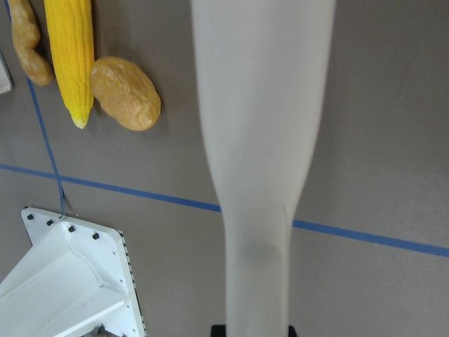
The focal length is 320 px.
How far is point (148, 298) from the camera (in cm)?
57.7
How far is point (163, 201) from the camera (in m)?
0.465
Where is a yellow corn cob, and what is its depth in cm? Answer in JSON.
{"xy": [69, 17], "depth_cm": 37.5}
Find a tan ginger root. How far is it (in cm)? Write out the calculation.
Pixel: (36, 67)
Endpoints: (14, 46), (39, 38)
Size in pixels = √((39 - 14)² + (46 - 38)²) = 26 px
True size ≈ 3.8 cm
Depth = focal length · true size / size in pixels = 320 · 3.8 / 26 = 46.8 cm
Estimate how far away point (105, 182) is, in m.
0.510
